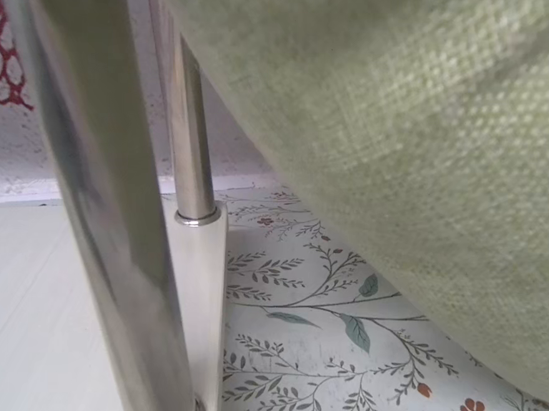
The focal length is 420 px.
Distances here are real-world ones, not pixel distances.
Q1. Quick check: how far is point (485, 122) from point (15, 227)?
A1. around 29.8 cm

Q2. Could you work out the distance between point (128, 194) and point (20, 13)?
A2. around 3.9 cm

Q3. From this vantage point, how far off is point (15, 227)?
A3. around 29.1 cm

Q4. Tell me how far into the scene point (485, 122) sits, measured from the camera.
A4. around 7.4 cm

